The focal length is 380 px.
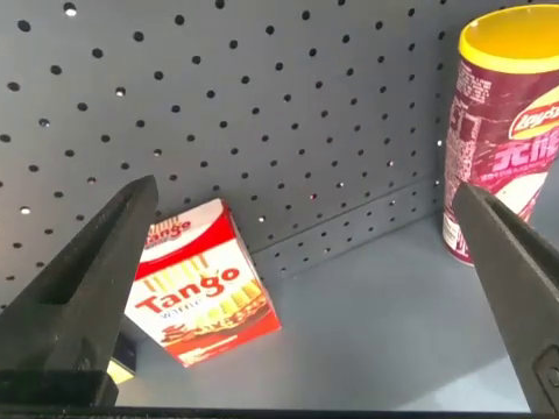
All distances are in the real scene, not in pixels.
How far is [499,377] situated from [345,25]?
286mm

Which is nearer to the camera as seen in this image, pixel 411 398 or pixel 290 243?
pixel 411 398

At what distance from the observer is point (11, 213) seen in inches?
10.27

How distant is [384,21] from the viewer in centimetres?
26.6

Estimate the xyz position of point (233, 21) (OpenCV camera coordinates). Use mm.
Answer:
(-28, -115, 233)

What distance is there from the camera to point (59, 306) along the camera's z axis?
0.077 meters

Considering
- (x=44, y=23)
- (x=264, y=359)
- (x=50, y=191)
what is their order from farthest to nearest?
(x=264, y=359) > (x=50, y=191) > (x=44, y=23)

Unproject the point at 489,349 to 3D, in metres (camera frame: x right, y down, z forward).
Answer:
(0.171, 0.114, 0.309)

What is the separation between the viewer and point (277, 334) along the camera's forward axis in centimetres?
36.1

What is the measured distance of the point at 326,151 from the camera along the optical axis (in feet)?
1.052

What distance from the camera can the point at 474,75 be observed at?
23.8cm

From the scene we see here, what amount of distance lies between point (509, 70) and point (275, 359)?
28.5 centimetres

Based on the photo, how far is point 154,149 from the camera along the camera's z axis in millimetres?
268

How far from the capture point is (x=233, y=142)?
11.25 inches

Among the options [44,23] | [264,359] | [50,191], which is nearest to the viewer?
[44,23]

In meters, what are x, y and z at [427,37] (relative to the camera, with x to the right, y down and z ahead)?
(0.111, -0.128, 0.285)

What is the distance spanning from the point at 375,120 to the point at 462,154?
7.3 centimetres

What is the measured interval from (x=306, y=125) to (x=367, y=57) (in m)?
0.065

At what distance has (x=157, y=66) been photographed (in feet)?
0.770

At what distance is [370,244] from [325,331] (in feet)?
0.356

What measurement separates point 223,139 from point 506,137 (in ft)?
0.642

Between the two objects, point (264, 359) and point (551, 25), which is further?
point (264, 359)
